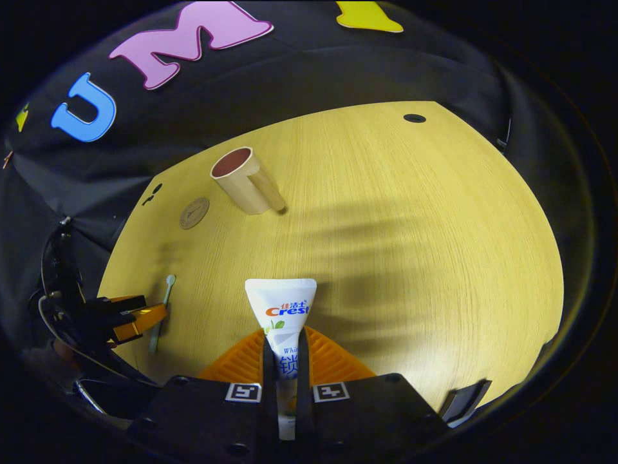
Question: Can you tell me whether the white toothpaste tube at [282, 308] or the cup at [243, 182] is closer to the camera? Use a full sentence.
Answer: Looking at the white toothpaste tube at [282, 308] and the cup at [243, 182], the camera sits closer to the white toothpaste tube.

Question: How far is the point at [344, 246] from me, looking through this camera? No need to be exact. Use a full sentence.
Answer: By my estimate, the point at [344, 246] is 259mm from the camera.

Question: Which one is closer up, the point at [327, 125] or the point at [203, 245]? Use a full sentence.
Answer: In this photo, of the point at [327, 125] and the point at [203, 245], the one closer to the camera is the point at [203, 245].

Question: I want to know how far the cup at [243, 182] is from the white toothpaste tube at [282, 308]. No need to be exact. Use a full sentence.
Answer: Going straight from the cup at [243, 182] to the white toothpaste tube at [282, 308] covers 227mm.

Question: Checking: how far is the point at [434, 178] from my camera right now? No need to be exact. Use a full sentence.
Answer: The distance between the lens and the point at [434, 178] is 268mm.

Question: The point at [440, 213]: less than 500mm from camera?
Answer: Yes.

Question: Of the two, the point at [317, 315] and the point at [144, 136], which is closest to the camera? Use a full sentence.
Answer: Comparing the point at [317, 315] and the point at [144, 136], the smaller distance from the camera belongs to the point at [317, 315].

